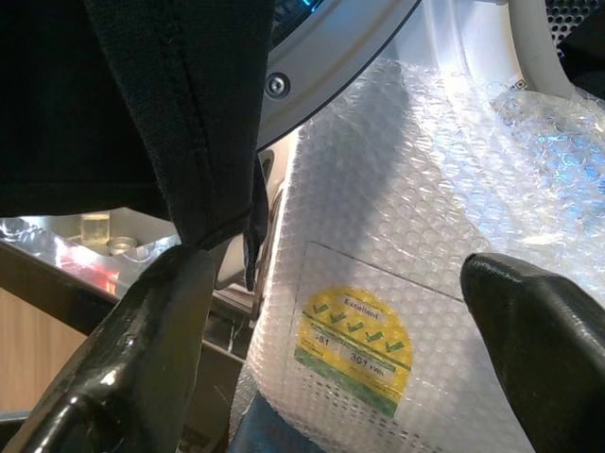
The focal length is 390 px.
deeper of the spot at (596,71) and the spot at (141,86): The spot at (596,71).
depth at the spot at (570,315): 6.5 centimetres.
less depth (the spot at (355,270) vs the spot at (354,63)): The spot at (354,63).
the spot at (145,132) or the spot at (280,293) farther away: The spot at (280,293).
